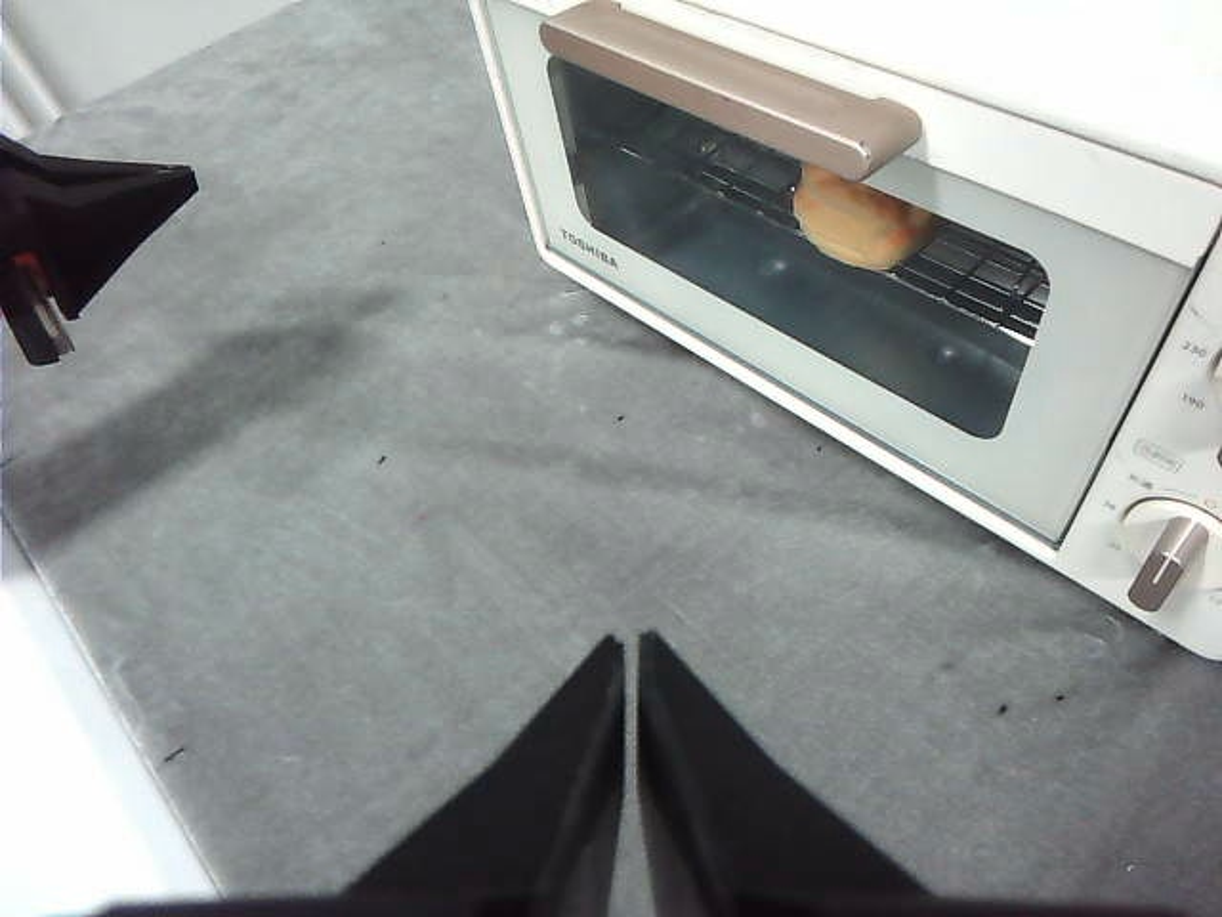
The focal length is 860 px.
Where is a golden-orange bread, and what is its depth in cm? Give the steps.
Position in the image: (854, 224)
Edges: (795, 200), (918, 249)
Span in the image = √((918 − 795)² + (249 − 200)²) = 132 px
Physical span ≈ 5.1 cm
Distance = focal length × physical span / span in the image = 860 × 5.1 / 132 = 33.2 cm
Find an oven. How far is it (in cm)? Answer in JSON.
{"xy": [1033, 329], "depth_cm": 28.3}
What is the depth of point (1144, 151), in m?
0.21
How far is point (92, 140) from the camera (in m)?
0.67
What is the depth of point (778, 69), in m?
0.27
